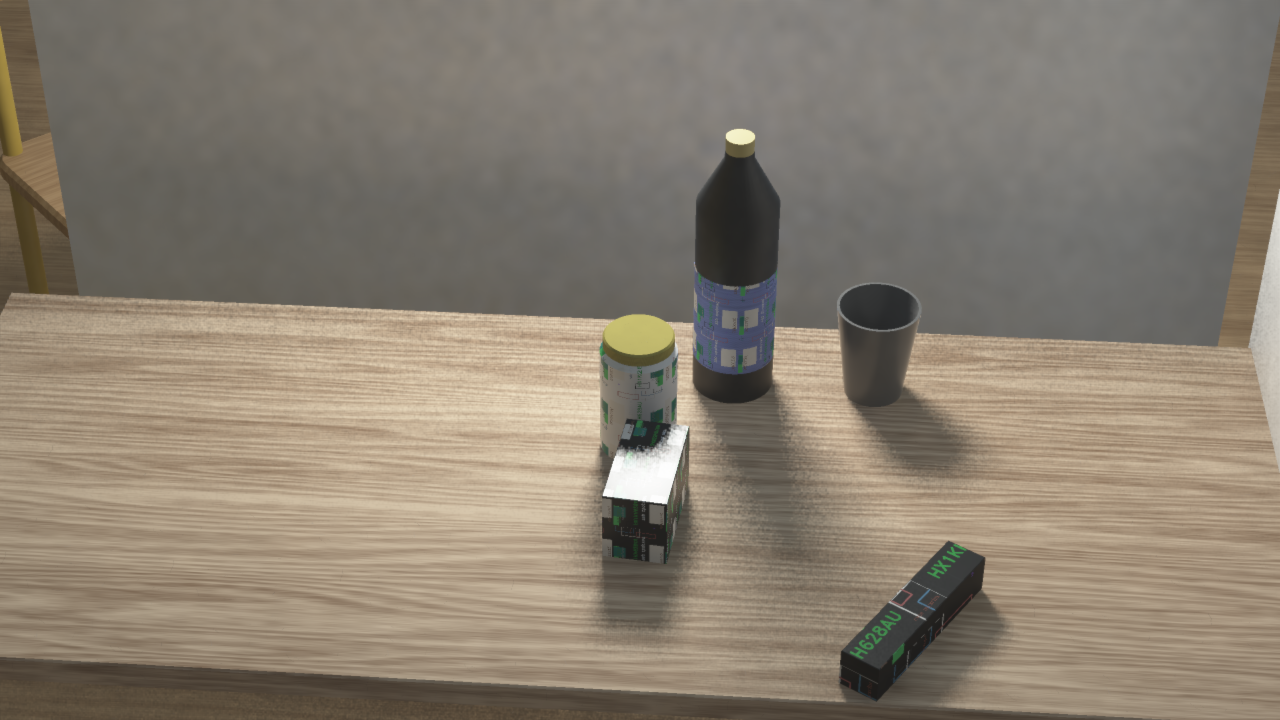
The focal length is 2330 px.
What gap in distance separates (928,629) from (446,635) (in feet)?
1.51

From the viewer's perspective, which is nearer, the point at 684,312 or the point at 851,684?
the point at 851,684

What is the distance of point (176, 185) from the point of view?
113.54 inches

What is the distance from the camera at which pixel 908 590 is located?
223.1 cm

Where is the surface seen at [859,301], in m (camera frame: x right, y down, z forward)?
(0.238, -0.063, 2.525)

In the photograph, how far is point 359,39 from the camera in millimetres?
2741

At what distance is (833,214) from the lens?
284.0 centimetres

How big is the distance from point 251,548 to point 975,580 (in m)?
0.72

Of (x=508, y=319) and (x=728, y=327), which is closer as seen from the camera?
(x=728, y=327)

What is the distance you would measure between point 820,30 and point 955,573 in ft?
2.42

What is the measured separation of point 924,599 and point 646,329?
40.8 centimetres

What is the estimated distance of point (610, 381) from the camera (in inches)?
93.93

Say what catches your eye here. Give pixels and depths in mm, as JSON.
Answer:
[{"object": "jar", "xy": [636, 375], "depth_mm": 2366}, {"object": "bottle", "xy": [735, 277], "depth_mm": 2431}]

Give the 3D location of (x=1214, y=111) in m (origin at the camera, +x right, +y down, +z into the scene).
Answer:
(0.669, -0.289, 2.716)

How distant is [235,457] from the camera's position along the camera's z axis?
8.054ft

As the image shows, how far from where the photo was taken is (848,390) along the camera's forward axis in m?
2.53

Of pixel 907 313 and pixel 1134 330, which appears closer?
pixel 907 313

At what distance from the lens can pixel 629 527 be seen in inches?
90.63
